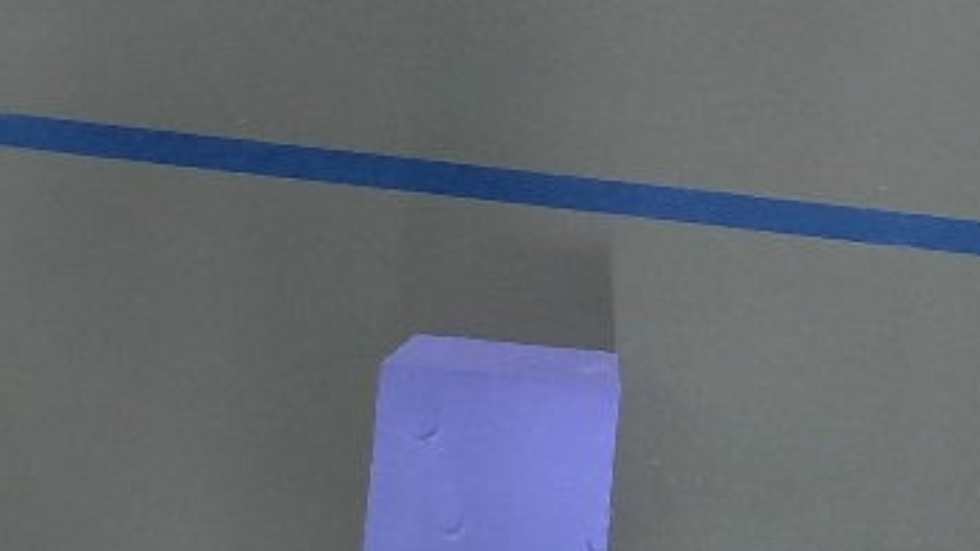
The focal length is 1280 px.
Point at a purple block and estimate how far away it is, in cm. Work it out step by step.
Pixel: (494, 441)
Endpoints: (371, 467), (609, 489)
Apparent span = sqrt((609 - 371)**2 + (489 - 467)**2) = 239 px
Actual span ~ 6.0 cm
Depth = focal length * actual span / apparent span = 1280 * 6.0 / 239 = 32.1 cm
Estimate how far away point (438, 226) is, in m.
0.383
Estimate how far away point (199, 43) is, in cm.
38.4
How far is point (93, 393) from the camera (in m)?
0.383
